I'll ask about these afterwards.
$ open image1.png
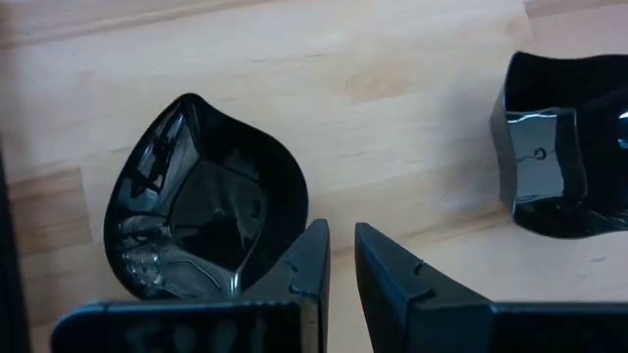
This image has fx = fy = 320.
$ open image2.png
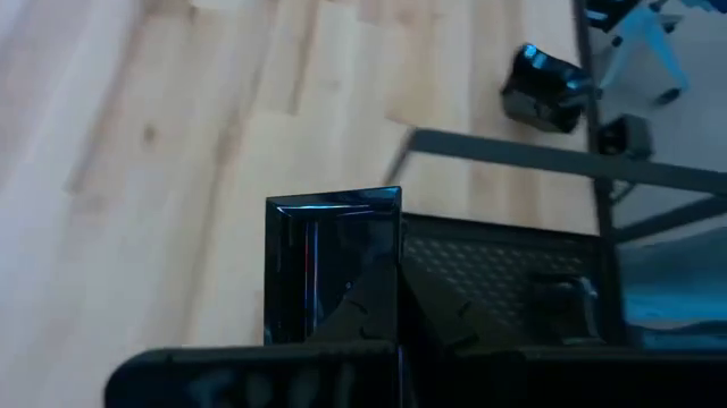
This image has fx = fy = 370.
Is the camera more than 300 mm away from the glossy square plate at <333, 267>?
No.

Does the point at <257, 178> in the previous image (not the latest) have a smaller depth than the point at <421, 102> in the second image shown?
Yes.

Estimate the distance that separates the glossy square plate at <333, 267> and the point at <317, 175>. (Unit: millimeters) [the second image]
223

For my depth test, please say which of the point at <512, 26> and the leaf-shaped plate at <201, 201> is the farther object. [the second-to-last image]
point at <512, 26>

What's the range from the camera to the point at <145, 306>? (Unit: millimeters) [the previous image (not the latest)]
35

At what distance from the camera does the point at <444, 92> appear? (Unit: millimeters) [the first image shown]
182

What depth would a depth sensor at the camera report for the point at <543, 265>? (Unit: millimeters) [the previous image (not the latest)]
178

